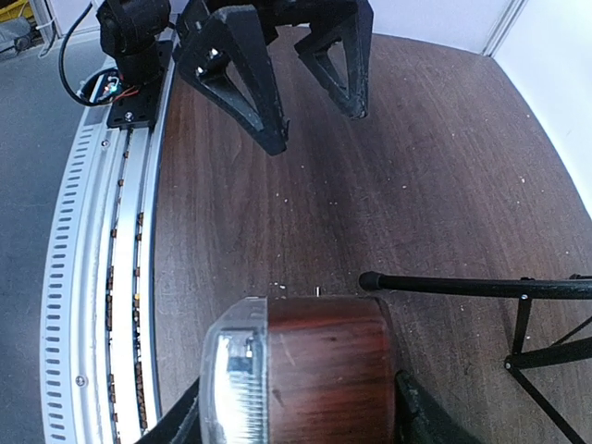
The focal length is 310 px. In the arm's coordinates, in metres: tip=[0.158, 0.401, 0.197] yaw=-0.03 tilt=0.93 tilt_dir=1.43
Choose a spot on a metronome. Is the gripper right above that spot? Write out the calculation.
Metronome: at (310, 371)
Where the gripper would land: (305, 388)
Gap right in the image ≈ -0.003 m
Gap up in the image ≈ 0.004 m
Image right, in the arm's axes = (cos(yaw), sin(yaw)) = (cos(-0.03), sin(-0.03)) = (1.000, -0.030)
Image up, in the arm's axes = (-sin(yaw), cos(yaw)) = (0.030, 1.000)
Move = gap right · image right + gap up · image up = -0.003 · (1.000, -0.030) + 0.004 · (0.030, 1.000) = (-0.003, 0.004) m
Target = tip + move = (0.158, 0.401) + (-0.003, 0.004) = (0.155, 0.405) m
Length of the move = √((-0.003)² + 0.004²) = 0.005 m
Lined up (within 0.02 m)? 0.005 < 0.02, so yes
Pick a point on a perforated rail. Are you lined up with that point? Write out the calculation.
Perforated rail: at (93, 278)
Where the gripper would land: (305, 388)
Gap right in the image ≈ -0.186 m
Gap up in the image ≈ 0.082 m
Image right, in the arm's axes = (cos(yaw), sin(yaw)) = (cos(-0.03), sin(-0.03)) = (1.000, -0.030)
Image up, in the arm's axes = (-sin(yaw), cos(yaw)) = (0.030, 1.000)
Move = gap right · image right + gap up · image up = -0.186 · (1.000, -0.030) + 0.082 · (0.030, 1.000) = (-0.184, 0.088) m
Target = tip + move = (0.158, 0.401) + (-0.184, 0.088) = (-0.026, 0.489) m
Length of the move = √((-0.184)² + 0.088²) = 0.204 m
Lined up (within 0.02 m)? 0.204 ≥ 0.02, so no
